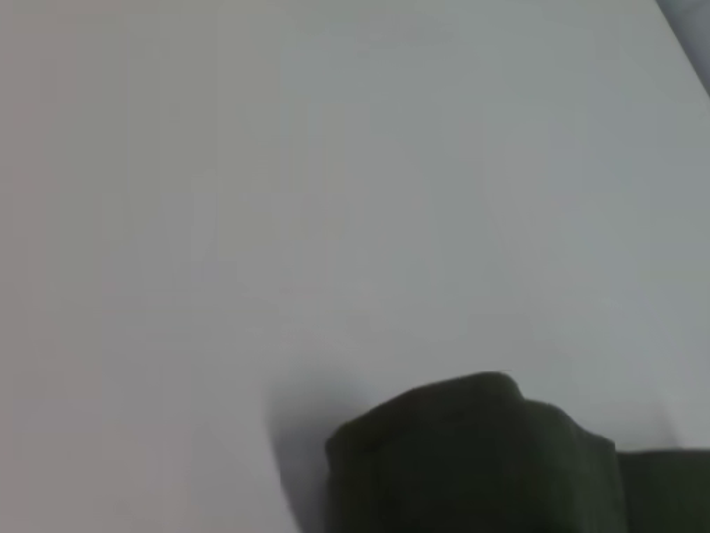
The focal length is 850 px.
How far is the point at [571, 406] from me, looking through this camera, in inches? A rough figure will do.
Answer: 13 inches
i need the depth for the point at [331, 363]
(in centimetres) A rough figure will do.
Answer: 25 centimetres
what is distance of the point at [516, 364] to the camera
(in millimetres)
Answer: 321 millimetres
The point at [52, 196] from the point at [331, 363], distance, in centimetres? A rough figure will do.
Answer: 9 centimetres
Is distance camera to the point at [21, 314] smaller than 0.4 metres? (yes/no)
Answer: yes
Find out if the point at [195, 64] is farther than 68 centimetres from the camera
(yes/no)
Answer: no
